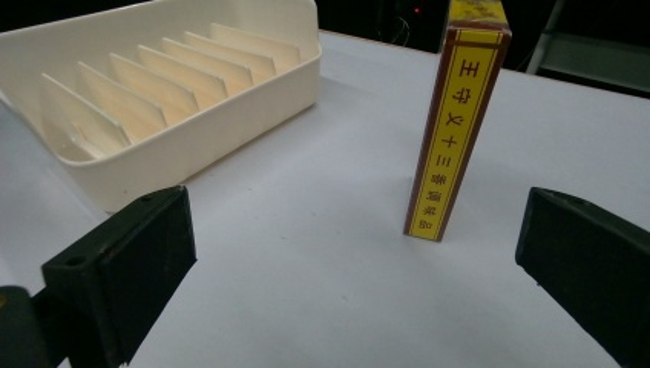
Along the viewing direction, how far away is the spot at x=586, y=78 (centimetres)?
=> 140 centimetres or so.
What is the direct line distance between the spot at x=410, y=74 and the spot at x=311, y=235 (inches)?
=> They're about 10 inches apart.
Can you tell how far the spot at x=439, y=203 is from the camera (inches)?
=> I'd estimate 7 inches.
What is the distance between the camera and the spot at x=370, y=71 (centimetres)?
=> It's about 40 centimetres away.
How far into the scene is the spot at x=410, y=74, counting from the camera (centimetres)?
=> Its depth is about 39 centimetres.
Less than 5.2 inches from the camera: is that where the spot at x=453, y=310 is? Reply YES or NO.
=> NO
